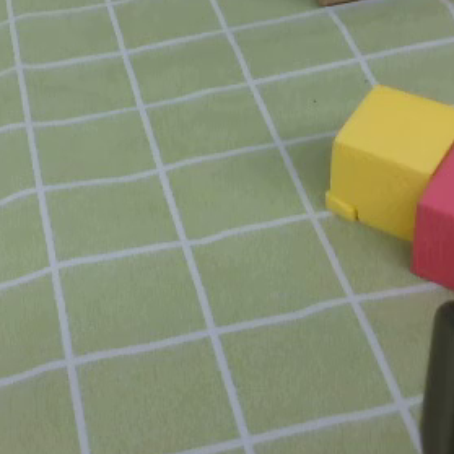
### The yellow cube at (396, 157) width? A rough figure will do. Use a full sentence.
The width across the yellow cube at (396, 157) works out to 35 millimeters.

